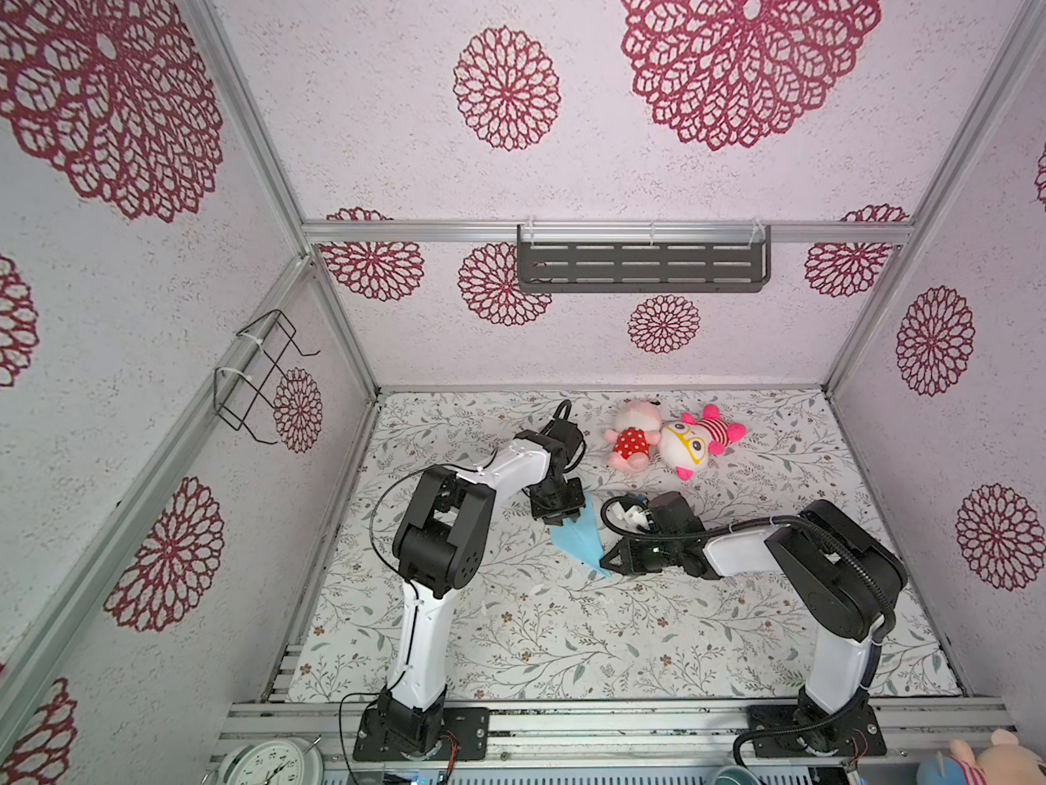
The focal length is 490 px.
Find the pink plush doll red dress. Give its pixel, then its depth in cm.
(637, 424), 108.2 cm
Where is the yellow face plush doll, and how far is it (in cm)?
(686, 443), 102.5 cm
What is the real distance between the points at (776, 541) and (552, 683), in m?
0.475
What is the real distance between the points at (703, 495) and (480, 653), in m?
0.539
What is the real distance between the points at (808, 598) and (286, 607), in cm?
92.2
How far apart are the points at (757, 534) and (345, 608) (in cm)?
73.1
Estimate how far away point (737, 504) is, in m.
1.029
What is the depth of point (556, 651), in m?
0.841
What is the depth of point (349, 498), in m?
1.058
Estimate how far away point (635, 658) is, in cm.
83.1
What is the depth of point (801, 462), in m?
1.096
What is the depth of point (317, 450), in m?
1.045
